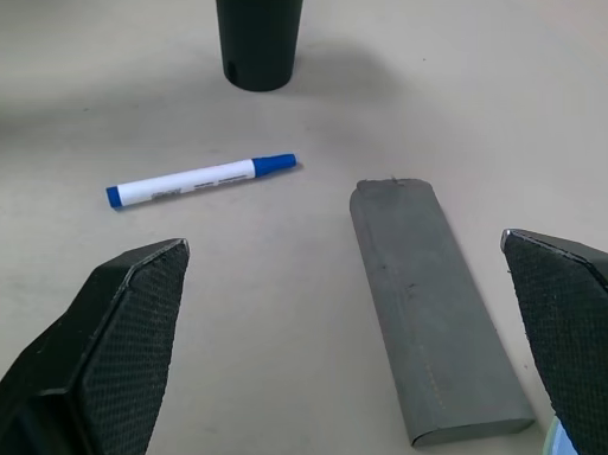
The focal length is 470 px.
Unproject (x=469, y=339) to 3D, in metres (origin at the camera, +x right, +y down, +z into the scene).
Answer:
(0.083, 0.056, 0.235)

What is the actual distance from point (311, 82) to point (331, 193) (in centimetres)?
13.9

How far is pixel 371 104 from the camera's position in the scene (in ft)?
1.299

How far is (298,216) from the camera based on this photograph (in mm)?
308

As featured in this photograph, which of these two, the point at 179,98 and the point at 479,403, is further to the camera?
the point at 179,98

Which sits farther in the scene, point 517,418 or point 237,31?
point 237,31

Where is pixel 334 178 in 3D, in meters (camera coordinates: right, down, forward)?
(0.022, -0.035, 0.334)

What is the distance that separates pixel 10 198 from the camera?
307 millimetres

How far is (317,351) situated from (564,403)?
0.173m

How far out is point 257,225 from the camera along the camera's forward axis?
0.300 metres

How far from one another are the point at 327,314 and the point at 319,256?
4.1 cm

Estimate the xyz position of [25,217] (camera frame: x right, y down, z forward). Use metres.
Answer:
(-0.177, -0.006, 0.297)

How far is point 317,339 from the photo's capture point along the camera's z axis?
24.9cm

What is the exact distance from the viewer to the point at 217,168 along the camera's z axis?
31.8 centimetres

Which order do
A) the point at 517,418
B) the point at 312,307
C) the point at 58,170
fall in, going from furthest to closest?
the point at 58,170 > the point at 312,307 > the point at 517,418

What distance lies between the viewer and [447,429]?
0.205m

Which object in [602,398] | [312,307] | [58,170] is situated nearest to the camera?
[602,398]

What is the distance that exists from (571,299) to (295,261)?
212 millimetres

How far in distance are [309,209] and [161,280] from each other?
0.750 feet

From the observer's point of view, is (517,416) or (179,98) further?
(179,98)

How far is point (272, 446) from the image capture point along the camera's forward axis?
8.34 inches

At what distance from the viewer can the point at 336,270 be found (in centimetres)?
28.0

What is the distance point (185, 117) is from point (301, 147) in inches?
3.80
